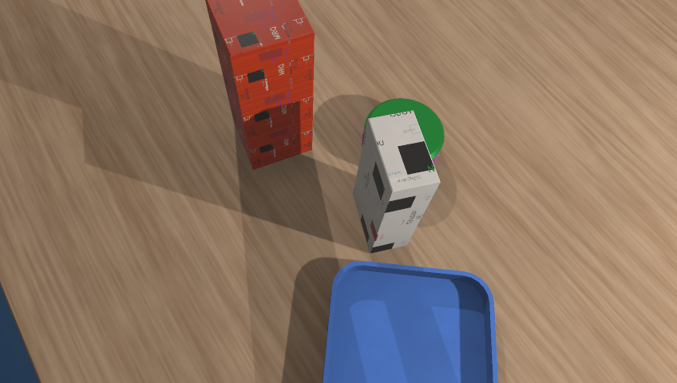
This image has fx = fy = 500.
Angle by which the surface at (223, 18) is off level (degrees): 0
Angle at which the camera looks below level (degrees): 64
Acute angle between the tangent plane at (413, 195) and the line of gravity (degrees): 0
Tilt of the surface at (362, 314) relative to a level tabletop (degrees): 0
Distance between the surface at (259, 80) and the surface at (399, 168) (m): 0.136
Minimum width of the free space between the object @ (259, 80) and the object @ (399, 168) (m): 0.069
